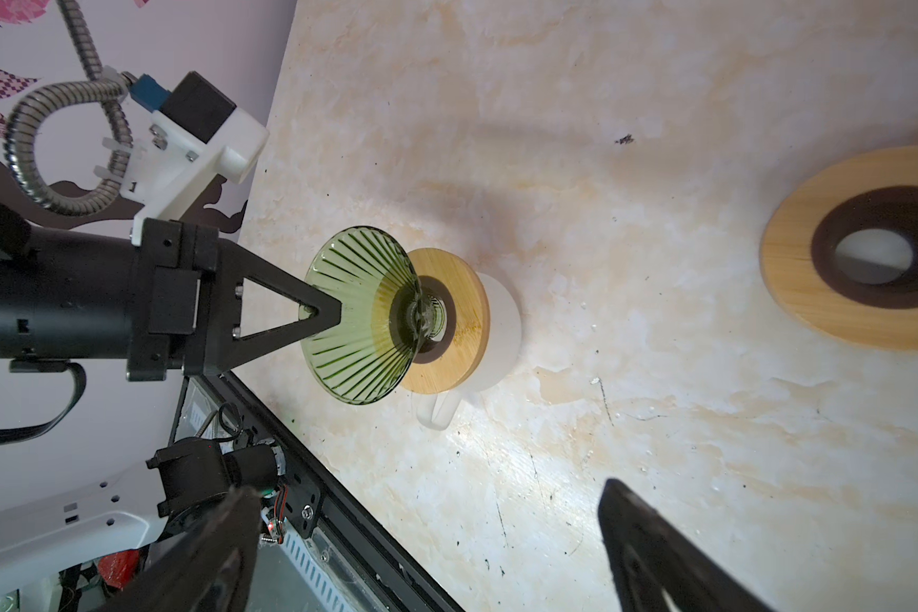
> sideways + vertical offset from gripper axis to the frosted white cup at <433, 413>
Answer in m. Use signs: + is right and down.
(0.009, 0.170)
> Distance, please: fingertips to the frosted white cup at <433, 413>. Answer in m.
0.271
